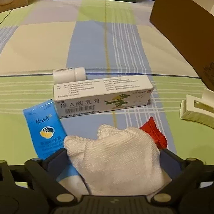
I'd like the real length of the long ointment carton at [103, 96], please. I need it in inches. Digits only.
4.8

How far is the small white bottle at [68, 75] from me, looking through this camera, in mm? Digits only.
219

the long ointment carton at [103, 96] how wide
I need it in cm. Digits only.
4.3

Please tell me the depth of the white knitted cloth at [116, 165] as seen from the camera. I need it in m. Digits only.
0.128

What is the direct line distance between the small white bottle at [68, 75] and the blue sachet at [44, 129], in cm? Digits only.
8.2

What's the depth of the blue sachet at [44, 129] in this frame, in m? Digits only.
0.187

